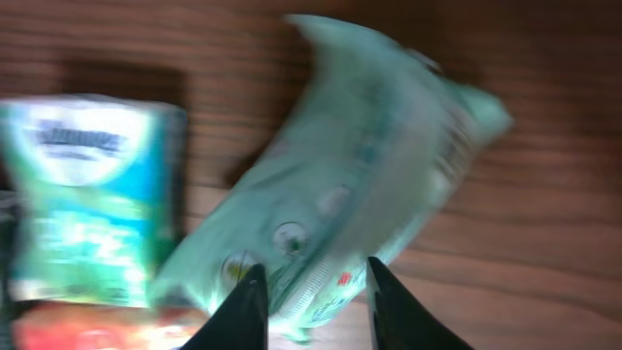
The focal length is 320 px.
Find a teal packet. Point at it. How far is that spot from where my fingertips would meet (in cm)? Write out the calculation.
Where the fingertips would meet: at (307, 289), depth ≈ 9.5 cm
Teal packet: at (91, 145), depth ≈ 10.3 cm
Ahead = object depth − fingertip depth = 10.3 − 9.5 = 0.8 cm
Right of the fingertips ≈ -7.1 cm
Down from the fingertips ≈ -4.4 cm
Total distance = √(ahead² + right² + down²) = √(0.8² + (-7.1)² + (-4.4)²) = 8.4 cm
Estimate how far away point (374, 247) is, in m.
0.104
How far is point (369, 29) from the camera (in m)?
0.119
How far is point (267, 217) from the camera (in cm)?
10.6
